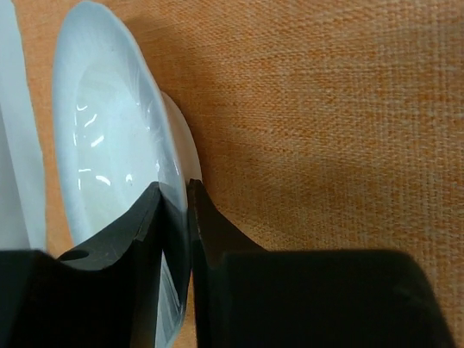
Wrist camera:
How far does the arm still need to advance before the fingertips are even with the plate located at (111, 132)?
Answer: 2.3 inches along the approach axis.
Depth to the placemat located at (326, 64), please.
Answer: It's roughly 4.2 inches from the lens.
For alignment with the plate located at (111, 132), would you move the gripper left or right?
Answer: Pretty sure it's left.
